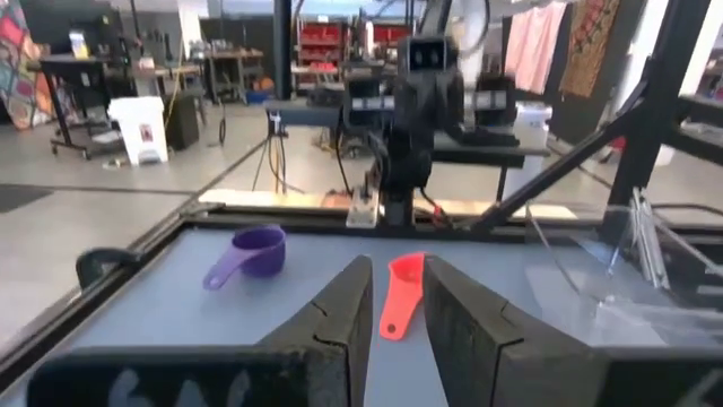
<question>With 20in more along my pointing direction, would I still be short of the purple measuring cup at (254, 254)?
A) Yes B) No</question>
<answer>B)</answer>
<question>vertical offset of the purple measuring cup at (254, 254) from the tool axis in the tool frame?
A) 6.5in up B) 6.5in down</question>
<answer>B)</answer>
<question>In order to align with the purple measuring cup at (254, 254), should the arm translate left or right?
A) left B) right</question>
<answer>A)</answer>
